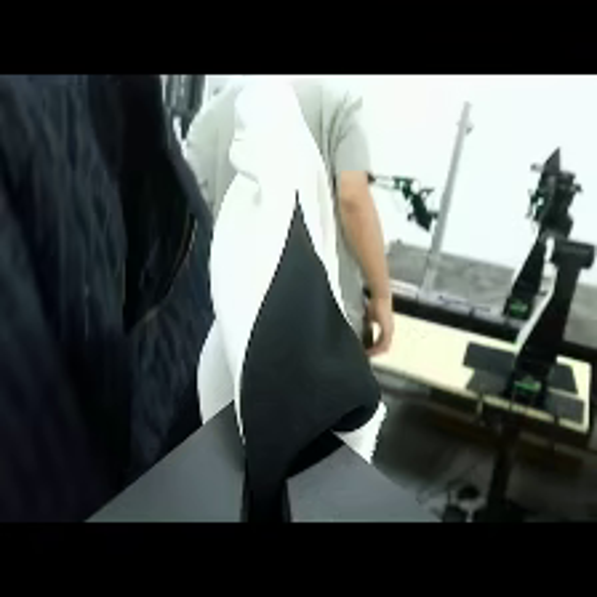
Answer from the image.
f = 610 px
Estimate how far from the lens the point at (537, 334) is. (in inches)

About 75.7in from the camera.

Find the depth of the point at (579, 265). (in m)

It's roughly 1.803m from the lens.

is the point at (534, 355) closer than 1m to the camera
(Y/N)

N

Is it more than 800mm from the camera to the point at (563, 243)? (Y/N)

Y

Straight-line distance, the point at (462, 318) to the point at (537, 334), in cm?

Just about 133.8cm.

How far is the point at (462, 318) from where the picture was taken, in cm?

324.3cm from the camera.

